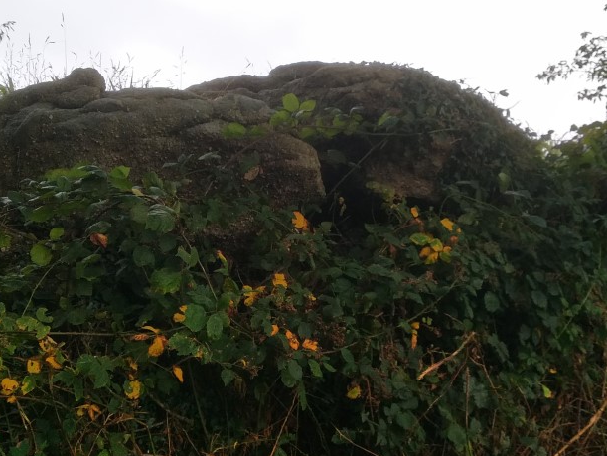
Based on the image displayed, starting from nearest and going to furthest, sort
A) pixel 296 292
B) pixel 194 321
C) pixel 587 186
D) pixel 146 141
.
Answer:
pixel 194 321, pixel 296 292, pixel 146 141, pixel 587 186

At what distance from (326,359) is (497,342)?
1023 millimetres

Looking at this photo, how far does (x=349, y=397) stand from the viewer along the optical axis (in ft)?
11.6

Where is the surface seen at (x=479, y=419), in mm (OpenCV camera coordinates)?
(855, 932, 3872)

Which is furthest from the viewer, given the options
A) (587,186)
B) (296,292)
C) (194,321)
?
(587,186)

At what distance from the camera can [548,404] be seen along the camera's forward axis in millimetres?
4259

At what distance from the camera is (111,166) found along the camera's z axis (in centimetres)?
414

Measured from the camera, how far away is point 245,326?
131 inches

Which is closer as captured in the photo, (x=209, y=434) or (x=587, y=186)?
(x=209, y=434)

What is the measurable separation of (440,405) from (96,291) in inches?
63.9

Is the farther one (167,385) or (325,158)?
(325,158)

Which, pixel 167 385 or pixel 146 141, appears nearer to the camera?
pixel 167 385

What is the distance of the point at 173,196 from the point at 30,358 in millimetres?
889

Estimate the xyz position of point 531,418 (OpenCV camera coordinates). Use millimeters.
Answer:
(1178, 984, 4091)

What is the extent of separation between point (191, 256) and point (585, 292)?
7.63ft

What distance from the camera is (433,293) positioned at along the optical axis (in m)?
3.86

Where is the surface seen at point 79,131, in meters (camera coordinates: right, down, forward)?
(-1.12, -0.48, 4.15)

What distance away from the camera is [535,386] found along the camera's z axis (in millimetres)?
4149

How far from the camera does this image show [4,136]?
13.9 ft

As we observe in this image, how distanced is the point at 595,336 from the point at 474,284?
103 cm

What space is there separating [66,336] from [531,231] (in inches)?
101

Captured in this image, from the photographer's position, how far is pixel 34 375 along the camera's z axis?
286cm

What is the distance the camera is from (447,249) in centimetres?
399
